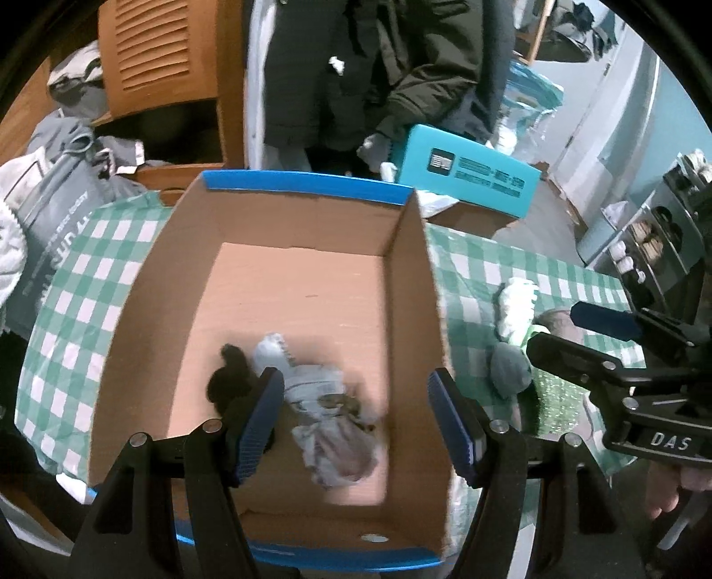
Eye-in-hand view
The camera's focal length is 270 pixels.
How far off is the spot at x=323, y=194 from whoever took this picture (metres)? 0.257 metres
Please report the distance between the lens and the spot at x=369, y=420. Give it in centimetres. 21.2 centimetres
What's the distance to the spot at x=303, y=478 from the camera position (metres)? 0.202 metres
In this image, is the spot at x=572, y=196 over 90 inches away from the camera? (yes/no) no
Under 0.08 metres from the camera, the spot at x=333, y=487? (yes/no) no
